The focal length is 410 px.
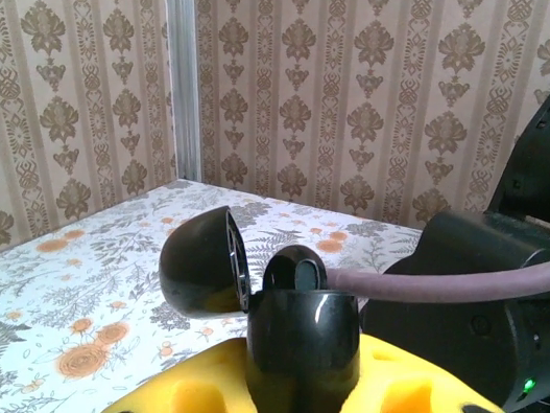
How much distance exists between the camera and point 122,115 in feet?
2.545

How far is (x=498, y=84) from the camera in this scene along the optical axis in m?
0.618

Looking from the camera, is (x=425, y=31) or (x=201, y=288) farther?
(x=425, y=31)

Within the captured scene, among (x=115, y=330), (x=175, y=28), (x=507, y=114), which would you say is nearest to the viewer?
(x=115, y=330)

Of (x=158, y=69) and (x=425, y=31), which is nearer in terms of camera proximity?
(x=425, y=31)

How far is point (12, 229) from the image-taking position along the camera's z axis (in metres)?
0.628

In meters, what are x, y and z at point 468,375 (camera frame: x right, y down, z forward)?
(0.060, 0.052, 0.122)

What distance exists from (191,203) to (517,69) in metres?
0.585

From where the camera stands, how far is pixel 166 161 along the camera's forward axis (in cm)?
90.7

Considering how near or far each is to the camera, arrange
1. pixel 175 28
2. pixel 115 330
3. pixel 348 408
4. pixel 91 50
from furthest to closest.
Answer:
pixel 175 28, pixel 91 50, pixel 115 330, pixel 348 408

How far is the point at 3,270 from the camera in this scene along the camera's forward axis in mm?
538

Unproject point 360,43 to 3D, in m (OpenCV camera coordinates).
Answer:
(0.147, -0.280, 0.697)

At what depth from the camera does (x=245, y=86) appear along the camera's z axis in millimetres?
828

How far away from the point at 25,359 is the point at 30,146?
362mm

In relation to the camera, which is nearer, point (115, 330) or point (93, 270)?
point (115, 330)

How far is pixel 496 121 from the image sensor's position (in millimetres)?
635

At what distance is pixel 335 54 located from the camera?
28.49 inches

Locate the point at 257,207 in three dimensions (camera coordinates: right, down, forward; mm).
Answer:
(-33, 2, 761)

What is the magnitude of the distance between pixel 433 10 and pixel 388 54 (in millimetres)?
92

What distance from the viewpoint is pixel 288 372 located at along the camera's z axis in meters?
0.064

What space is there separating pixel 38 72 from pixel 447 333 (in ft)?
2.244

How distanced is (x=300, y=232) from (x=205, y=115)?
389 millimetres

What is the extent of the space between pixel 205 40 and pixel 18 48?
353 mm
